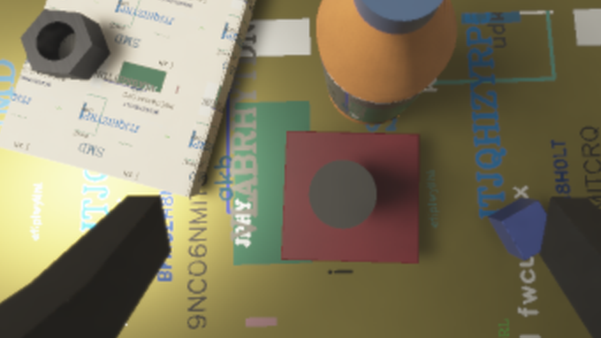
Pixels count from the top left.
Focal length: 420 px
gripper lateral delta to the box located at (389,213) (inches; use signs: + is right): 0.9
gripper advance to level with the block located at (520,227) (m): 0.131
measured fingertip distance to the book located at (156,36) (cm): 22.9
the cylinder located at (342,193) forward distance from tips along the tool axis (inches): 3.8
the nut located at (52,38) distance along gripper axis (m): 0.178
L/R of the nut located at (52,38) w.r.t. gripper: left
